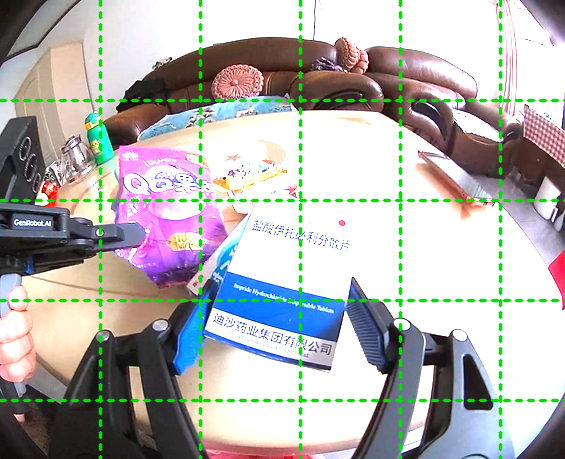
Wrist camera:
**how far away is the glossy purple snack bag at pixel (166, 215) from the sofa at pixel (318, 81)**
108.6 cm.

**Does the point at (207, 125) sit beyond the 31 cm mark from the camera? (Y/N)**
Y.

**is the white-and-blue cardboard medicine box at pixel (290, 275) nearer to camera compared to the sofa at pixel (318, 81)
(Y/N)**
Y.

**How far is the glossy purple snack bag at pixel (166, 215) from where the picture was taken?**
16.0 cm.

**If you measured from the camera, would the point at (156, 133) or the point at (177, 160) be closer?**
The point at (177, 160).

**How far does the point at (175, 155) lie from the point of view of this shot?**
20.3 cm.

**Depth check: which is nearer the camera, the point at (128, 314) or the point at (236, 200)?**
The point at (128, 314).

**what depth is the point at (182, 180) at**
18.5 cm.

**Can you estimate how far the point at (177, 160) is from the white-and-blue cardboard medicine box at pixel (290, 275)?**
17.6 cm.

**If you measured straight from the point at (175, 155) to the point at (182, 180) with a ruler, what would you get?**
4.3 cm.

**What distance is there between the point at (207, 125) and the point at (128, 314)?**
64.7 cm.

